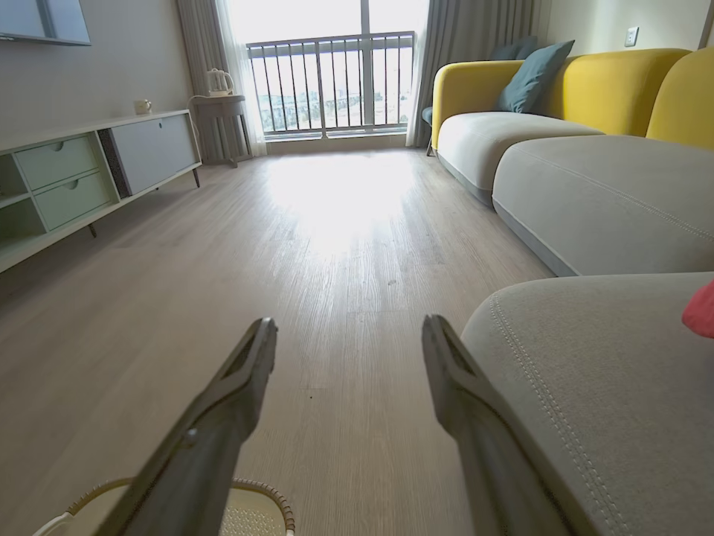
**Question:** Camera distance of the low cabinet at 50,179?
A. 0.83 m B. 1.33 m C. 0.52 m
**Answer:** B

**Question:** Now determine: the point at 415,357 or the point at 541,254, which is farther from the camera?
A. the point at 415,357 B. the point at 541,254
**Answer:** B

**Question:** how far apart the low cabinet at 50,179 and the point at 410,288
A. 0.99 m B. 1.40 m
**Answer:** B

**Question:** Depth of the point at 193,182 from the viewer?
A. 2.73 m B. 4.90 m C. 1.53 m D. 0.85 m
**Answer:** A

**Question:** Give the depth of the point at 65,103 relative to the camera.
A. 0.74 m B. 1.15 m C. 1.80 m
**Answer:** C

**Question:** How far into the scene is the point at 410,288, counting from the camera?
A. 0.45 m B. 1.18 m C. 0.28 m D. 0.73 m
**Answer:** B

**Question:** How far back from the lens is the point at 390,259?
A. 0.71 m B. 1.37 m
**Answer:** B

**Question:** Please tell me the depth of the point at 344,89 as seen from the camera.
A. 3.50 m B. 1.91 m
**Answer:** A

